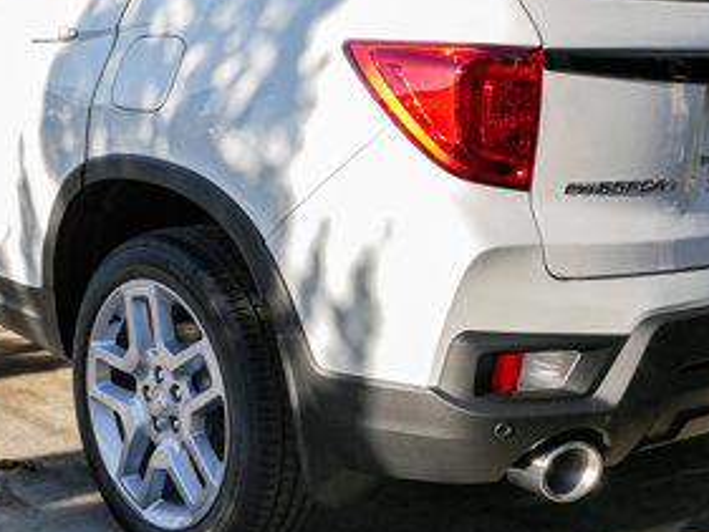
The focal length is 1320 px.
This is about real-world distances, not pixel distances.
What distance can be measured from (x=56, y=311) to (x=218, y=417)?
2.15ft

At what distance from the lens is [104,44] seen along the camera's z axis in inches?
129

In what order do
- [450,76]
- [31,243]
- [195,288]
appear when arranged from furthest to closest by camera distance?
[31,243] → [195,288] → [450,76]

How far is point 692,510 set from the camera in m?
3.77

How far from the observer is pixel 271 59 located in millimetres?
2828

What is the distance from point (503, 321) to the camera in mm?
2585

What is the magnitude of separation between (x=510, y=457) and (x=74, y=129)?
4.65 ft

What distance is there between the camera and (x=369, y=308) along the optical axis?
2.67 metres

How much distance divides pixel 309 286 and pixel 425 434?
0.39 metres

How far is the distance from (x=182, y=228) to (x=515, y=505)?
1287 mm

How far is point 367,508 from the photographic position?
370cm

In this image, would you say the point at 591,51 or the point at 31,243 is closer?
the point at 591,51

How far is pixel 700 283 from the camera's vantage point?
2.78 meters

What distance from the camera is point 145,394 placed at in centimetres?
332

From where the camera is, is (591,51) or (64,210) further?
(64,210)

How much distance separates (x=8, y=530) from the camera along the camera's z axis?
3402 mm

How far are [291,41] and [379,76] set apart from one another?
0.28 metres

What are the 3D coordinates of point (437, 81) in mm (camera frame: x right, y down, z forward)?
(162, -358, 2552)

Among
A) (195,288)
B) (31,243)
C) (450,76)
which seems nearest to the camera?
(450,76)

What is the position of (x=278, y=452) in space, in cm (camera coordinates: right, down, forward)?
(-17, 41, 296)

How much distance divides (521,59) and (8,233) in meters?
1.77

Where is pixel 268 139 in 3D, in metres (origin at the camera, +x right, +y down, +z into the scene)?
(-0.18, -0.27, 2.81)

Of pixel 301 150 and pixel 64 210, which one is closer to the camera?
pixel 301 150
